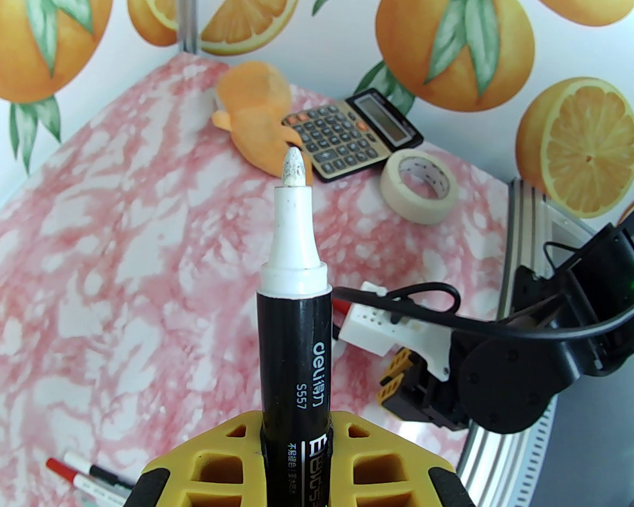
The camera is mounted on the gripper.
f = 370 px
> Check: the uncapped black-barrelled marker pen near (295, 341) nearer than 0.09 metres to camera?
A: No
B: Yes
B
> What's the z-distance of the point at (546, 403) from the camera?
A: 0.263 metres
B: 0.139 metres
B
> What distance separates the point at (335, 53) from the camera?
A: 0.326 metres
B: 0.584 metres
B
